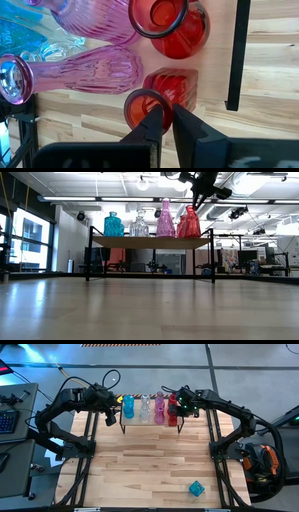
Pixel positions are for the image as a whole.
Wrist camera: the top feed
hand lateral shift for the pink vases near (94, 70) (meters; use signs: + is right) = -0.07
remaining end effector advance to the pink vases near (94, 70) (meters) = 0.06
